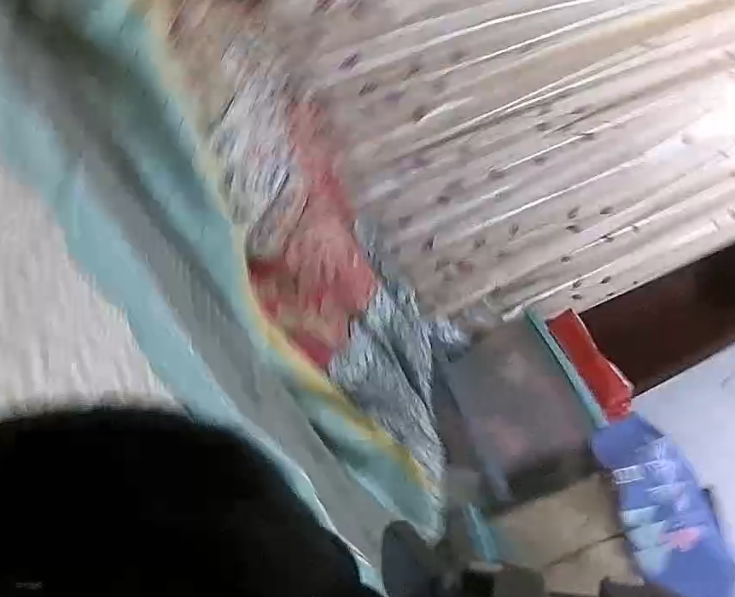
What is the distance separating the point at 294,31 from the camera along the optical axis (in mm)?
1255

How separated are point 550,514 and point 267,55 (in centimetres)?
101.6

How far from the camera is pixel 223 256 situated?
0.685 m

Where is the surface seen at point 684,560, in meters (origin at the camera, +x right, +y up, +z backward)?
(0.619, -0.478, -1.047)

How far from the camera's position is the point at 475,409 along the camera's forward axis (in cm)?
157.7

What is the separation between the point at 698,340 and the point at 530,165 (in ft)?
3.697

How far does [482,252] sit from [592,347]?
15.13 inches

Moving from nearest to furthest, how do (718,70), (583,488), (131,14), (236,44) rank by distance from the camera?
(131,14)
(236,44)
(583,488)
(718,70)

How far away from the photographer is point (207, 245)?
675 millimetres

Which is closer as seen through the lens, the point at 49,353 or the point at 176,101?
the point at 49,353

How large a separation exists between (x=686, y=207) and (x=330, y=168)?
4.235ft

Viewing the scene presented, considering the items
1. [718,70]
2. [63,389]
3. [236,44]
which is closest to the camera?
[63,389]

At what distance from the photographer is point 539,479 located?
1375 millimetres

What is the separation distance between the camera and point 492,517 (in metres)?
1.294

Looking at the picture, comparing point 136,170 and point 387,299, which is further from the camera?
point 387,299

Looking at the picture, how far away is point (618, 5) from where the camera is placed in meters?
1.364

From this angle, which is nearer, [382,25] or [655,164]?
[382,25]

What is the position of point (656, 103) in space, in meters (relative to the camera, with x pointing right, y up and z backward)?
(0.767, 0.541, -1.540)

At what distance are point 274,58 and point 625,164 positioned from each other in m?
1.086

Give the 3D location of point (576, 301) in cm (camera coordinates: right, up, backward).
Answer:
(63.3, 0.4, -187.6)

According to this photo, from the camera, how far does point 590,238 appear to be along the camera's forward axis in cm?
174.9

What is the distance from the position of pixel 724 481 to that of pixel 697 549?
0.968 m

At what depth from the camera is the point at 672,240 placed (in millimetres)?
1831
